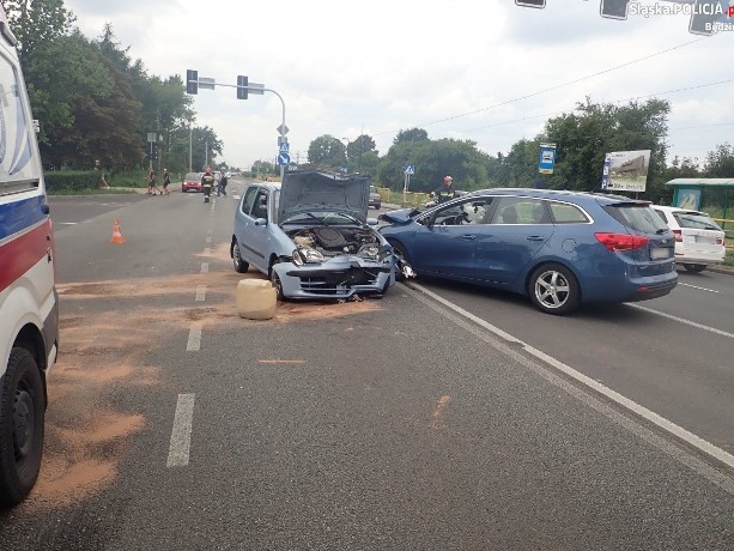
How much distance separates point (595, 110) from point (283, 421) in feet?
120

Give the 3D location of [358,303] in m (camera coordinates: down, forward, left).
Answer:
(0.38, 8.44, 0.11)

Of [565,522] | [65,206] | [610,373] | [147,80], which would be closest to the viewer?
[565,522]

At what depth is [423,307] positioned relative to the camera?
8333 mm

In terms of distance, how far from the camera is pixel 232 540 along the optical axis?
294 cm

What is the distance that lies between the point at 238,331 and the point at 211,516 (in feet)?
12.5

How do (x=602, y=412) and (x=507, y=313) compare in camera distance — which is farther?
(x=507, y=313)

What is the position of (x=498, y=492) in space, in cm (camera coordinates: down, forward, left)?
(120, 347, -73)

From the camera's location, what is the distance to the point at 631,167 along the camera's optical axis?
89.8 ft

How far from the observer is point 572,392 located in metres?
5.20

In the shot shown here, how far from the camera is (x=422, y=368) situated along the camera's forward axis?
567 centimetres

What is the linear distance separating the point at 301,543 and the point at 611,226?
6.20 metres

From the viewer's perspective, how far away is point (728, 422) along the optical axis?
470cm

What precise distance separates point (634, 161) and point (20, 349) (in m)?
28.0

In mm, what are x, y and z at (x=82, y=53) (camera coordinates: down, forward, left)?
(-11936, 33669, 15310)

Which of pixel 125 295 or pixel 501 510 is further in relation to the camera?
pixel 125 295

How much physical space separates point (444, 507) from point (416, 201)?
38.4 metres

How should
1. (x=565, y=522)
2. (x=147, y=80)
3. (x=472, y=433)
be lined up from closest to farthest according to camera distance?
(x=565, y=522) < (x=472, y=433) < (x=147, y=80)

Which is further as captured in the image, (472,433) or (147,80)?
(147,80)

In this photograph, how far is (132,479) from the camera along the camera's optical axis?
11.5 feet

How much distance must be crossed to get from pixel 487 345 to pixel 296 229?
11.7ft

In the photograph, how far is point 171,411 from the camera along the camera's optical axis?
14.8 feet

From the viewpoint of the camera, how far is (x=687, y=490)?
3.58 m
